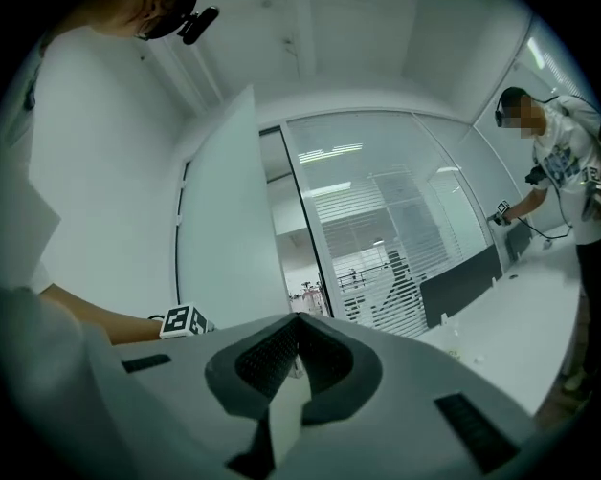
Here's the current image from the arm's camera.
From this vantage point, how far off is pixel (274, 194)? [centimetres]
83.6 cm.
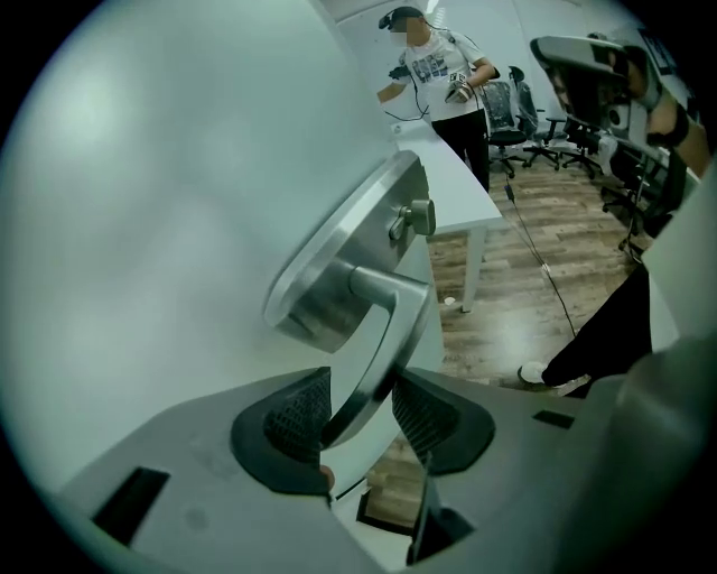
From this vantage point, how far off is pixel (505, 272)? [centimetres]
96.5 cm.
